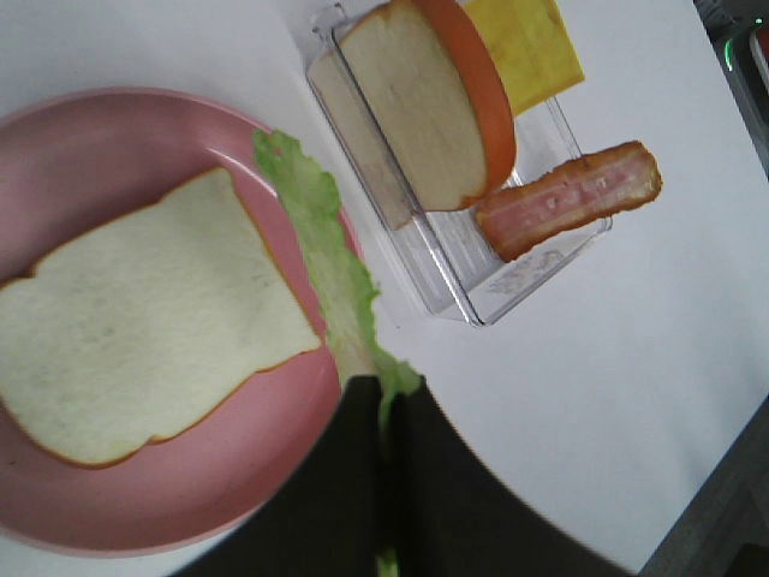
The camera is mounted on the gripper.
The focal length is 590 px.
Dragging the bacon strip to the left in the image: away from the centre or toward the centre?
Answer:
Toward the centre
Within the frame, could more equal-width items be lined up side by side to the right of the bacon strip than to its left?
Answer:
No
